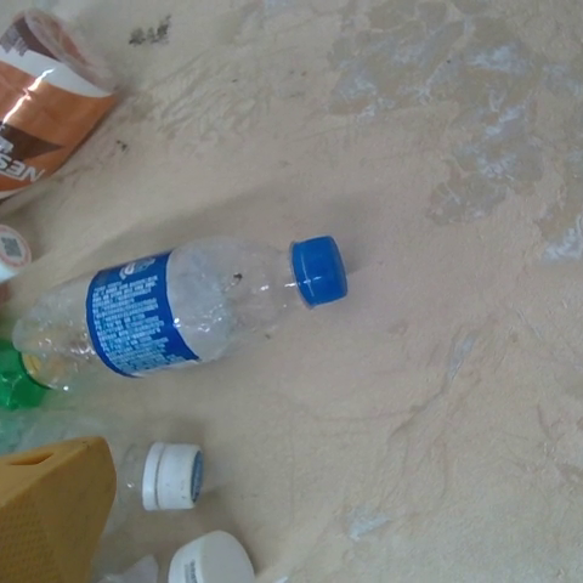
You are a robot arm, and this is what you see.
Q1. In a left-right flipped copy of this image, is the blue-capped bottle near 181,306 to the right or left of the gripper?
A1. right

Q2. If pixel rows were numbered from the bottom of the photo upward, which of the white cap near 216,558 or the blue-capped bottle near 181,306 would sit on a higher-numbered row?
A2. the blue-capped bottle

